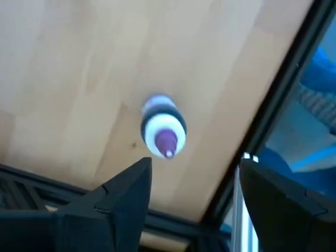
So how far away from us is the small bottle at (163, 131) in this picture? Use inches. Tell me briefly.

The small bottle at (163, 131) appears at a camera distance of 5.8 inches.

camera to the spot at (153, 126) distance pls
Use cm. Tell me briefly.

In this image, the depth of the spot at (153, 126) is roughly 15.4 centimetres.

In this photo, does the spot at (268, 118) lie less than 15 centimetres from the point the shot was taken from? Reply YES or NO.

NO.

